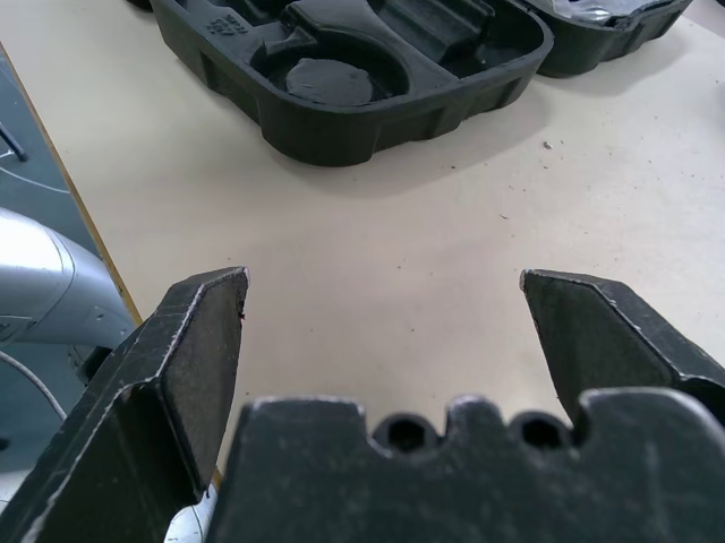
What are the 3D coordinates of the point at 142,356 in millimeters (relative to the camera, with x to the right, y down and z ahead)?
(-30, 12, 62)

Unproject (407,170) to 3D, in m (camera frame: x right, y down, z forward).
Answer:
(0.019, -0.037, 0.172)

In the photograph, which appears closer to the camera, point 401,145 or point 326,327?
point 326,327

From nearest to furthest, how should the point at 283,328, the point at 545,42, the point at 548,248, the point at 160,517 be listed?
1. the point at 160,517
2. the point at 283,328
3. the point at 548,248
4. the point at 545,42

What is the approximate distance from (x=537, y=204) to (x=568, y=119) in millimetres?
66

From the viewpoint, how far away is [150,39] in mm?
201

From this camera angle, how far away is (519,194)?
0.573ft

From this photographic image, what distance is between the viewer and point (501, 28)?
0.213m

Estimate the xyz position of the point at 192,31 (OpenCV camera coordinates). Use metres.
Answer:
(-0.060, -0.086, 0.164)

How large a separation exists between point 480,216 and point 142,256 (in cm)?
11.4

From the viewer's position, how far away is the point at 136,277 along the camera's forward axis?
128 mm

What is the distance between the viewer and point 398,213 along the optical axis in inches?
6.24

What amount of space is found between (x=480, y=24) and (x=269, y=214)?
0.489ft

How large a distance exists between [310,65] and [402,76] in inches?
1.44

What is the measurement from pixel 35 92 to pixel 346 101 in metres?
0.118

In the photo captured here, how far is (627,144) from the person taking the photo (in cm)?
20.7

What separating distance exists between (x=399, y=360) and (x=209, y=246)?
67 mm

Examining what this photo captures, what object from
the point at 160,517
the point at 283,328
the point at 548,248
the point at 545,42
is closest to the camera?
the point at 160,517

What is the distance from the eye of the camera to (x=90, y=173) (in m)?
0.149

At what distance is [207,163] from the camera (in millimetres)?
160

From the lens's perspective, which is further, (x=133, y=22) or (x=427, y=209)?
(x=133, y=22)

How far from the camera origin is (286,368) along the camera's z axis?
0.118 meters

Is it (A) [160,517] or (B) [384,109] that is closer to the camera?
(A) [160,517]
